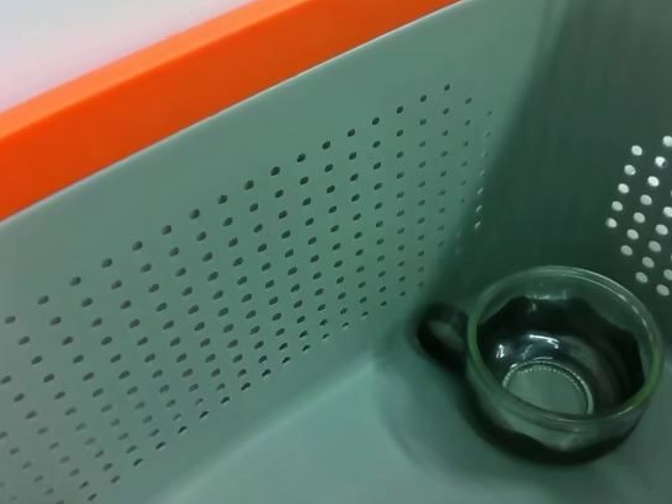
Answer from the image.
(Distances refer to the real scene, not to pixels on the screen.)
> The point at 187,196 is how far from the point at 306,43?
56 millimeters
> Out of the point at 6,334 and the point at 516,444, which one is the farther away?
the point at 516,444
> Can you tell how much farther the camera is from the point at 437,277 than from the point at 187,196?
120 millimeters
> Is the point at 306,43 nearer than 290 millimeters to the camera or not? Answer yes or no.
yes
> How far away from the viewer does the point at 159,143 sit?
205 millimeters
